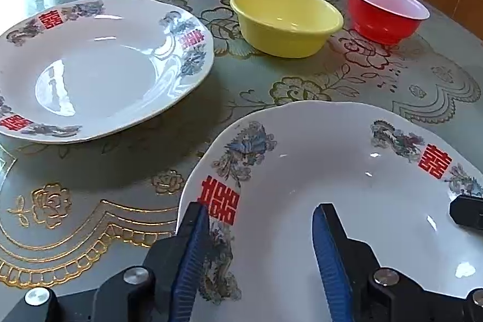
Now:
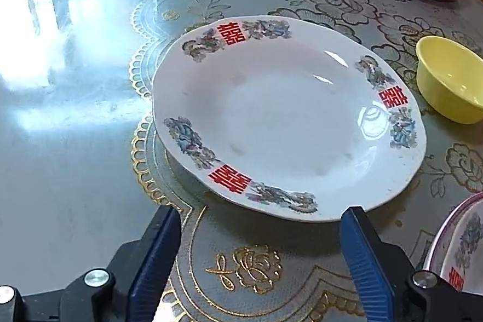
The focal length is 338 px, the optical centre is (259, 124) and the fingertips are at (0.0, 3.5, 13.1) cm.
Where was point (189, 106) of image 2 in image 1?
[4, 80]
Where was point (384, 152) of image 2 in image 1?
[170, 84]
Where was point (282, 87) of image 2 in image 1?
[92, 54]
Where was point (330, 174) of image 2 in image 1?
[118, 113]
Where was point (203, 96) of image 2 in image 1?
[19, 71]
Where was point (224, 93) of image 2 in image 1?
[38, 66]
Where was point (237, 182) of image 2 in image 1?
[19, 124]
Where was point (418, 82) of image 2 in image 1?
[241, 31]
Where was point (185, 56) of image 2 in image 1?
[8, 43]
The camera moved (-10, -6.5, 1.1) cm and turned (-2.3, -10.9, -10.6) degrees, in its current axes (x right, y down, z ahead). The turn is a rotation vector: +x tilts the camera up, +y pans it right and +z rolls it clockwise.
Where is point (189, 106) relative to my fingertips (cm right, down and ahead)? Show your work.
Match in image 1: (4, 80)
Lens distortion: too large to triangulate
Depth by eye: about 22.9 cm
Right of the camera = (x - centre x) * depth / focal length = (189 - 259) * 22.9 / 338 = -4.7 cm
Down from the camera = (y - centre y) * depth / focal length = (106 - 124) * 22.9 / 338 = -1.2 cm
From the fingertips = (right, down, depth) - fingertips = (-4.7, -1.2, 22.9) - (0.0, 3.5, 13.1) = (-4.7, -4.7, 9.8) cm
Between the fingers? no
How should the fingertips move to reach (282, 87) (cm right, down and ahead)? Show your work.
Match in image 1: (92, 54)
Lens distortion: too large to triangulate
Depth by eye: about 28.3 cm
Right of the camera = (x - centre x) * depth / focal length = (282 - 259) * 28.3 / 338 = 1.9 cm
Down from the camera = (y - centre y) * depth / focal length = (87 - 124) * 28.3 / 338 = -3.1 cm
From the fingertips = (right, down, depth) - fingertips = (1.9, -3.1, 28.3) - (0.0, 3.5, 13.1) = (1.9, -6.6, 15.2) cm
Between the fingers? no
